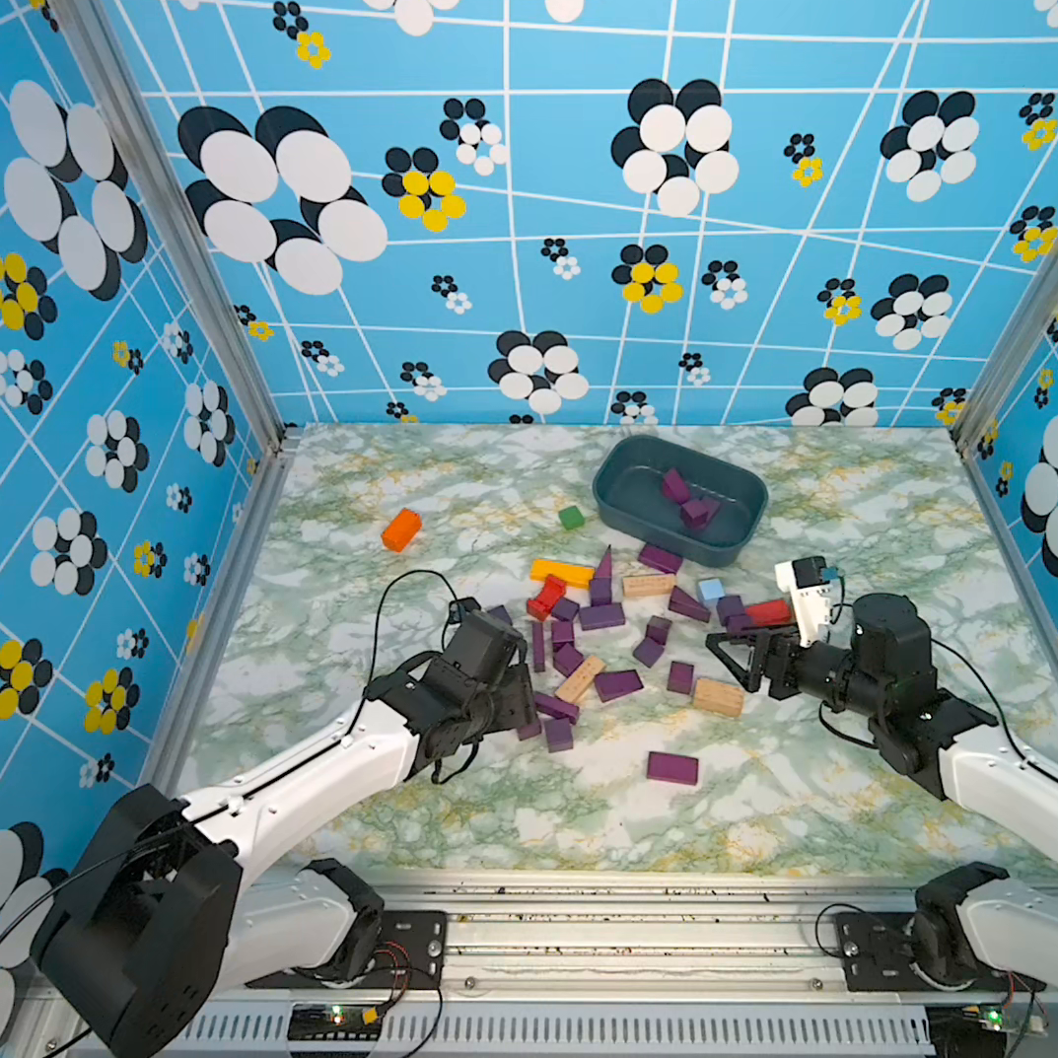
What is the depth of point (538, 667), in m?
0.95
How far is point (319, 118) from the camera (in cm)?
87.9
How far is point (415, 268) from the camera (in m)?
1.03
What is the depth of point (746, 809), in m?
0.85
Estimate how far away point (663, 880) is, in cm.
81.2
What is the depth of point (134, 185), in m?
0.89
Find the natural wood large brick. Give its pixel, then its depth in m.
(710, 695), 0.905 m
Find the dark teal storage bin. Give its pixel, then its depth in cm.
(691, 508), 108.4 cm
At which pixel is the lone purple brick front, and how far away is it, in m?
(683, 769), 0.867 m
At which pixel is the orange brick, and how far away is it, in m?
(400, 530), 1.085 m
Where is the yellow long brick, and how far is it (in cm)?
(580, 577), 103.1 cm
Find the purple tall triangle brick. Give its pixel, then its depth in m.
(601, 597), 1.012 m
